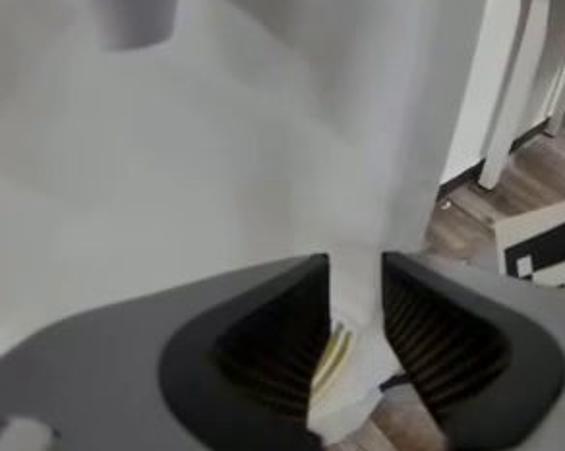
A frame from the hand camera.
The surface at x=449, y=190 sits 82 cm from the camera.
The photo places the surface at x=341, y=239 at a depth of 13 cm.
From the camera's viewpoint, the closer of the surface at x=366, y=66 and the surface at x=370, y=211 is the surface at x=366, y=66.
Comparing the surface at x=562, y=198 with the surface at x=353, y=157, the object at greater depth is the surface at x=562, y=198.
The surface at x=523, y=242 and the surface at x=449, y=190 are 82 cm apart.
